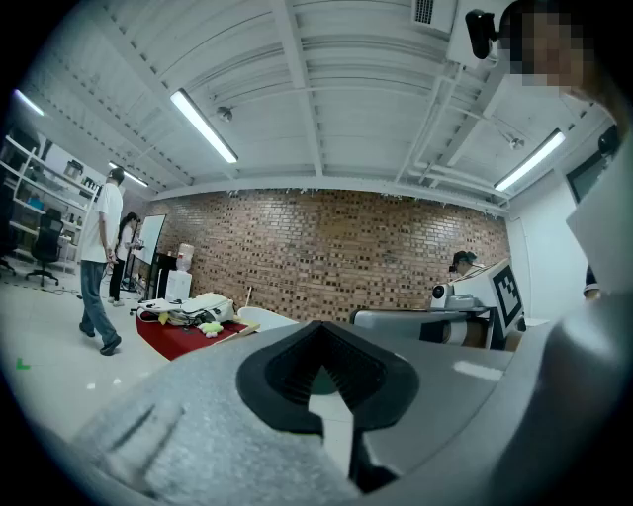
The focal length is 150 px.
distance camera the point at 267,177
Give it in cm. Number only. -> 230.8
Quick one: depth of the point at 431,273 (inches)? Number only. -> 63.9
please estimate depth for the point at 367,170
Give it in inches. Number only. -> 83.4
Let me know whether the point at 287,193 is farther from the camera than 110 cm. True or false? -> true
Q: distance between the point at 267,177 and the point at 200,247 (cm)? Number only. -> 168.4
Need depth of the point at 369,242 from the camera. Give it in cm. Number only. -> 183.0
